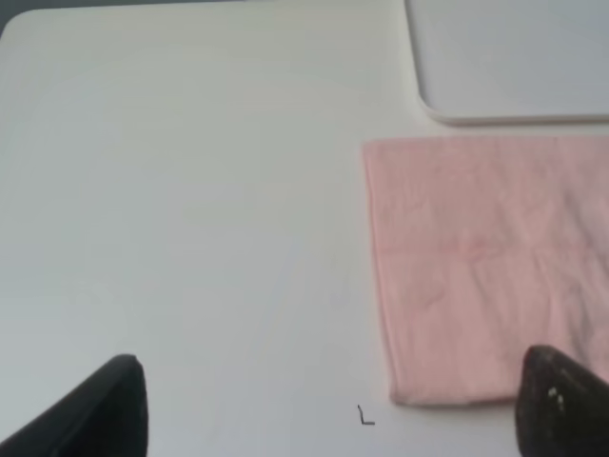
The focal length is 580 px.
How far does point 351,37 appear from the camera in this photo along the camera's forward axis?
1.910ft

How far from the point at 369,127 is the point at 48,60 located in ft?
1.02

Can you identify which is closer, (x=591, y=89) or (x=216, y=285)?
(x=216, y=285)

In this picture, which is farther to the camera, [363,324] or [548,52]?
[548,52]

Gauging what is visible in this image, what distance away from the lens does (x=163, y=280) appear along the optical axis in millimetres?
415

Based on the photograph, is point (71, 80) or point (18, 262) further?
point (71, 80)

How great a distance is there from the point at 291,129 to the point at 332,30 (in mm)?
145

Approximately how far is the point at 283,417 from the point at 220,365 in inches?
2.11

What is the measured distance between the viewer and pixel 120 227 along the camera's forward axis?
0.44 metres

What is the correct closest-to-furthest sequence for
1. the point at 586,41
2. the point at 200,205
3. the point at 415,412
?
the point at 415,412 < the point at 200,205 < the point at 586,41

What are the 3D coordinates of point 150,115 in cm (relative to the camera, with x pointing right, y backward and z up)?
(-13.4, -51.4, 9.7)

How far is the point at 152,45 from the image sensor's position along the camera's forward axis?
0.57m

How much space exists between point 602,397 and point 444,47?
1.746 feet

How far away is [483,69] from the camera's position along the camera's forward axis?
1.810ft

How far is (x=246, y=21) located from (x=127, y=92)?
0.15 meters

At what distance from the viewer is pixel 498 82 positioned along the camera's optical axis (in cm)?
54.1

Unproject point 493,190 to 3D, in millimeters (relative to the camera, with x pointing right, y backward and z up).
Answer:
(152, -465, 28)

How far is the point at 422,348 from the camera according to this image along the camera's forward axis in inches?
15.07

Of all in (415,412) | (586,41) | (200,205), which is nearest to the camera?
(415,412)

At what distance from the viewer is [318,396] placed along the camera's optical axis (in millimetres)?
367

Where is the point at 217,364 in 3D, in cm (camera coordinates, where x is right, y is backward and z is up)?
(-5.6, -37.9, -9.1)

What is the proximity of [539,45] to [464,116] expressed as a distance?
135mm

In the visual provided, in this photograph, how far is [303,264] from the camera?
424 mm
